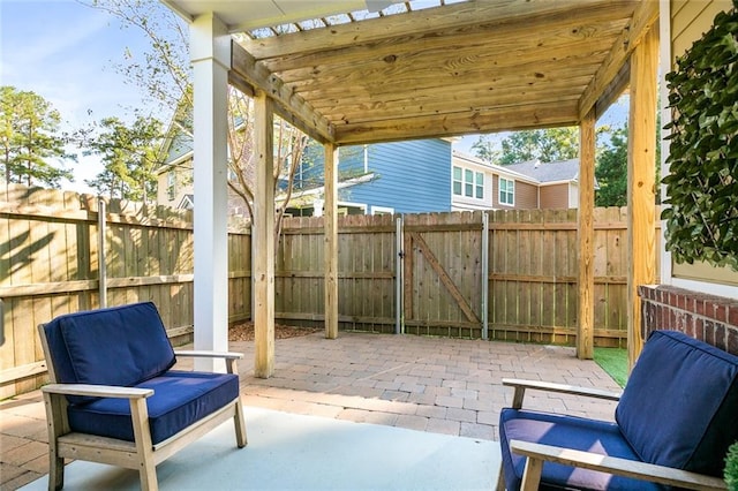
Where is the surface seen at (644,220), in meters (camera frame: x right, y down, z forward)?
(2.06, -0.19, 2.74)

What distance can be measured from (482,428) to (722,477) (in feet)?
5.27

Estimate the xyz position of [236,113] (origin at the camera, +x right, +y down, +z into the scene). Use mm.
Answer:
(-2321, -2321, 6449)

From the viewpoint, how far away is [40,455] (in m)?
2.25

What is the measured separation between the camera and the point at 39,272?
321cm

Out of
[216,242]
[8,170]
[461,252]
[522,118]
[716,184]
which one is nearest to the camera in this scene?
[716,184]

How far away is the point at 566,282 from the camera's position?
5.07 metres

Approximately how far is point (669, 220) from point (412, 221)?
3955 millimetres

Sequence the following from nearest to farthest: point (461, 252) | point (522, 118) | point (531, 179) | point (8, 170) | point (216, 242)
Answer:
point (216, 242) < point (522, 118) < point (461, 252) < point (8, 170) < point (531, 179)

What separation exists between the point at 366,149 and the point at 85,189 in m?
6.70

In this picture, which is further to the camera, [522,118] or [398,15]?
[522,118]

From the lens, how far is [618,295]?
4.88m

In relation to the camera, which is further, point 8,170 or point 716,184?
point 8,170

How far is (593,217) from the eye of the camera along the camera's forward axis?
436 cm

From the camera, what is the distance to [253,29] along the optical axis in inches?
122

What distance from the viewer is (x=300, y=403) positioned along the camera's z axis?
3037mm

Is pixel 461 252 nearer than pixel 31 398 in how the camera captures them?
No

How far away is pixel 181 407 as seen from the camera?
74.4 inches

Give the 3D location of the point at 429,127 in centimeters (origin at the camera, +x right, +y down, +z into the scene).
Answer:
(82, -160, 496)

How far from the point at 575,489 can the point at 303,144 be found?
6000mm

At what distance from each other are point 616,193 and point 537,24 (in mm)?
9264

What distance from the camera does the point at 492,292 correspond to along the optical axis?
17.7 feet

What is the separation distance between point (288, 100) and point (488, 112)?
2504mm
